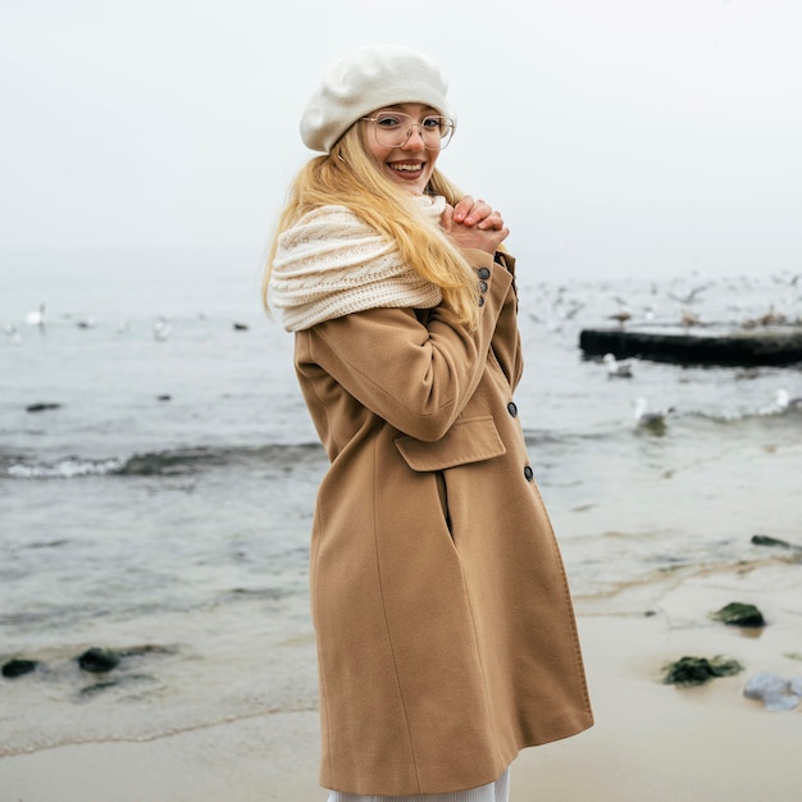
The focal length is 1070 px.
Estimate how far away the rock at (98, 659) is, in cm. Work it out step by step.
Edge pixels: (78, 656), (118, 665)
True size ≈ 16.7 cm
Size in the image = sqrt((118 - 78)^2 + (665 - 656)^2) = 41 px
Distance from the camera = focal length * true size / size in the image = 1070 * 16.7 / 41 = 435.8 cm
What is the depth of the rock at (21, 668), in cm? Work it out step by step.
Edge pixels: (0, 668), (36, 668)
True size ≈ 14.6 cm
Size in the image = 36 - 0 = 36 px
Distance from the camera = focal length * true size / size in the image = 1070 * 14.6 / 36 = 433.9 cm
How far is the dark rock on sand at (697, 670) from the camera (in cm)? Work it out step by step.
Edge pixels: (664, 670), (742, 669)
True size ≈ 26.2 cm
Size in the image = sqrt((742 - 664)^2 + (670 - 669)^2) = 78 px
Distance from the camera = focal length * true size / size in the image = 1070 * 26.2 / 78 = 359.4 cm
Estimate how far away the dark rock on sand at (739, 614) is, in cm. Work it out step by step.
Edge pixels: (713, 614), (765, 622)
True size ≈ 20.8 cm
Size in the image = sqrt((765 - 713)^2 + (622 - 614)^2) = 53 px
Distance from the camera = focal length * true size / size in the image = 1070 * 20.8 / 53 = 419.9 cm
